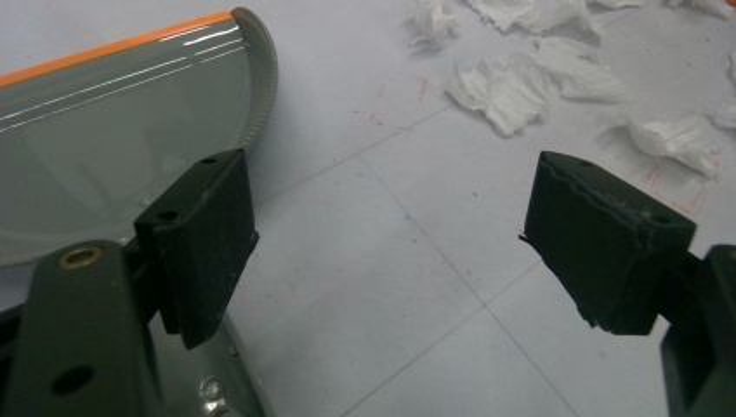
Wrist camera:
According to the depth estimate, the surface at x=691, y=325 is 64 millimetres from the camera.
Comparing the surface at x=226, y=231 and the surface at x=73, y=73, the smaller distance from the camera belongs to the surface at x=226, y=231.
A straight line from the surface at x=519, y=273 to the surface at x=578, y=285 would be 80 millimetres long.
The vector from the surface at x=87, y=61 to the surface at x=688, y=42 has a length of 372 millimetres.
